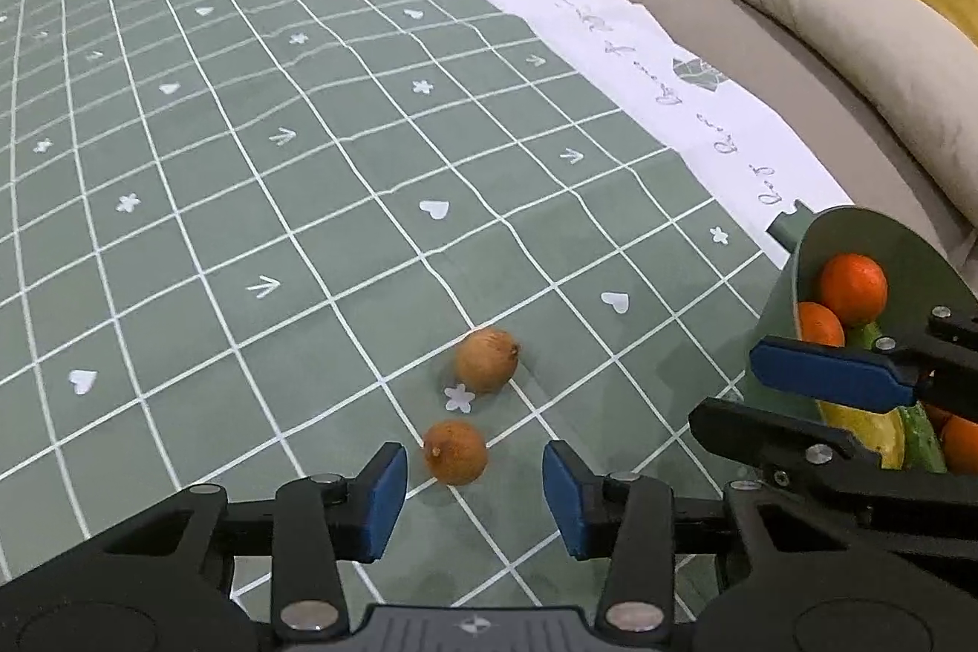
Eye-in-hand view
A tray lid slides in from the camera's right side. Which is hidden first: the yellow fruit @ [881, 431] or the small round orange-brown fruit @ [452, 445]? the yellow fruit
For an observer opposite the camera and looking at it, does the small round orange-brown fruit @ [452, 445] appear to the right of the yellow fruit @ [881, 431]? yes
